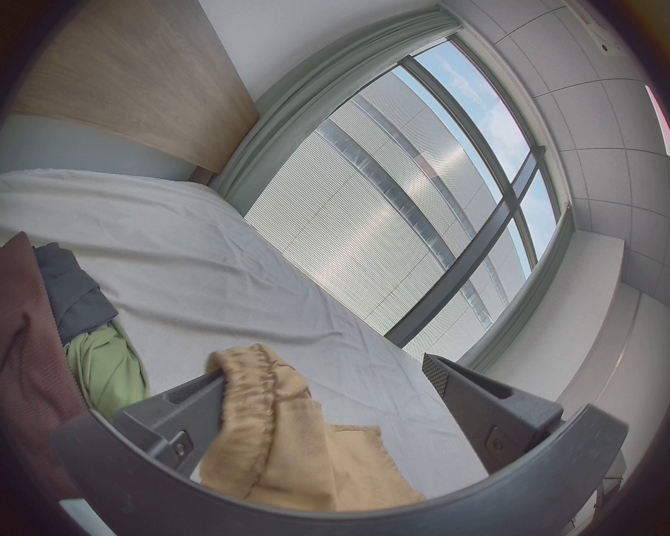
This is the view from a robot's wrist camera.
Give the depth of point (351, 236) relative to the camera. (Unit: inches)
approximately 43.6 inches
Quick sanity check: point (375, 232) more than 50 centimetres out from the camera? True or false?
true
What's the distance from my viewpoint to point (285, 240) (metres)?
approximately 1.051 metres
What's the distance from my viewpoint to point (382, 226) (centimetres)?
approximately 112.0 centimetres
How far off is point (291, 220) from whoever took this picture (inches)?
approximately 40.5 inches
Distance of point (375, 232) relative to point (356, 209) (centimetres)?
approximately 18.9 centimetres
